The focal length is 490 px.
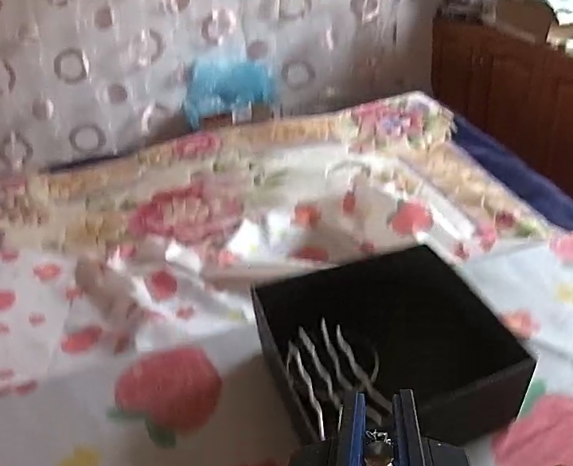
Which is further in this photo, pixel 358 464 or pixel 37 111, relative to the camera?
pixel 37 111

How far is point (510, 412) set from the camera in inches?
9.66

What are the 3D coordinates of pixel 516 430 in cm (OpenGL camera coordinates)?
(13.4, -11.7, -25.0)

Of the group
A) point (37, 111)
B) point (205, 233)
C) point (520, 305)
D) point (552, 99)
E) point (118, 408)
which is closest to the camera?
point (118, 408)

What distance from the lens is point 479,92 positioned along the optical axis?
1.915 metres

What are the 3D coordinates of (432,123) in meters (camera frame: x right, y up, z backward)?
(0.407, 0.318, -1.335)

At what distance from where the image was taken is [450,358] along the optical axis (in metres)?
0.296

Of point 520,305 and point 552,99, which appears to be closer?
point 520,305

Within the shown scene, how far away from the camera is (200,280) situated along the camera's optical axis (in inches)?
33.15

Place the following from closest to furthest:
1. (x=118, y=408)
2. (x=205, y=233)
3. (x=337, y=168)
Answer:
(x=118, y=408), (x=205, y=233), (x=337, y=168)

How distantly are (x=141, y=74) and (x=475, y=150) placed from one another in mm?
1360

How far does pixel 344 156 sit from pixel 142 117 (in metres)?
1.091

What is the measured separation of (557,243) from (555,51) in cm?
138.5

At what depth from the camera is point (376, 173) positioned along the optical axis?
3.832 feet

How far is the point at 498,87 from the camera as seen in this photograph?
1780mm

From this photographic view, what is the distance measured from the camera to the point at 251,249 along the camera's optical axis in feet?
2.963

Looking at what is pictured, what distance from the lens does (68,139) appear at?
190.8 cm

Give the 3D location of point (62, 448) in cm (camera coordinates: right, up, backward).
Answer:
(-15.3, -13.2, -27.4)

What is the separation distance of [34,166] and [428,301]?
201.5 centimetres

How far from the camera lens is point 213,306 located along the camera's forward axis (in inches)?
31.30

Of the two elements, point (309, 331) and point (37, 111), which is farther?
point (37, 111)

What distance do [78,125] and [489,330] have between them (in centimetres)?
197.9

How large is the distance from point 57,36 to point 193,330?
157.1 cm
